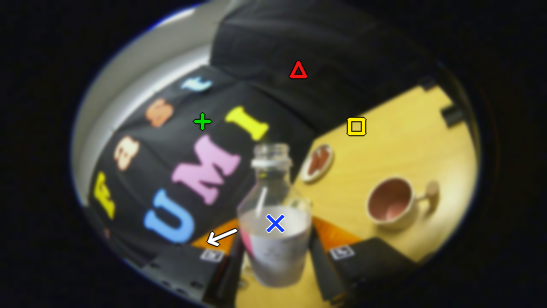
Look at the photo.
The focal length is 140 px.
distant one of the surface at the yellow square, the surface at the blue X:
The surface at the yellow square.
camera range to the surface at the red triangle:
82.1 centimetres.
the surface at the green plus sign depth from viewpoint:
78.8 centimetres.
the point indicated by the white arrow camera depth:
8.2 centimetres.
